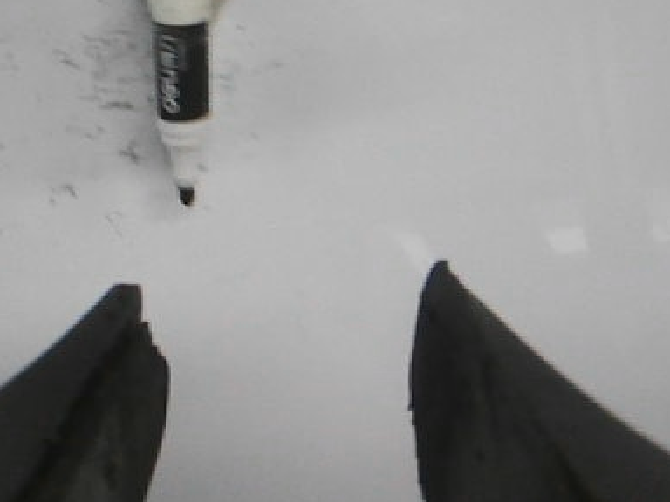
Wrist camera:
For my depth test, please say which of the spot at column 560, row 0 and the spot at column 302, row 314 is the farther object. The spot at column 302, row 314 is further away.
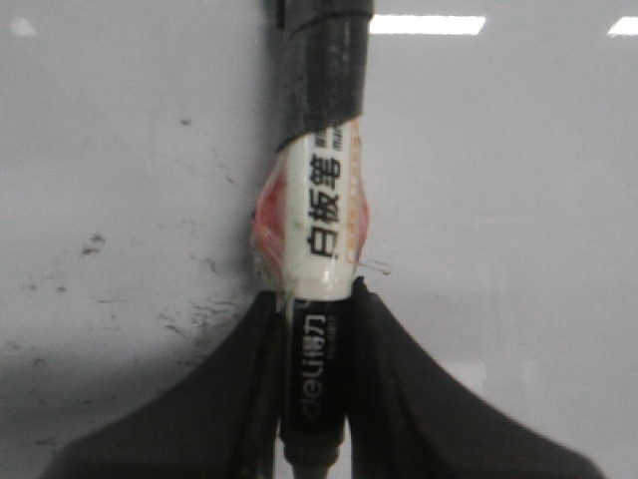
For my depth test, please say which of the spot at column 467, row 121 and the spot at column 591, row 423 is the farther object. The spot at column 591, row 423 is further away.
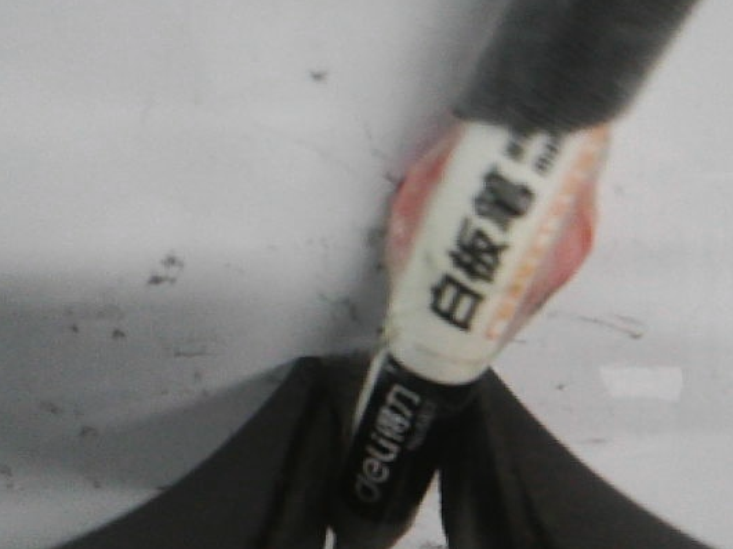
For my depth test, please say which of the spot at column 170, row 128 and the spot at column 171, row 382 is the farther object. The spot at column 171, row 382 is further away.
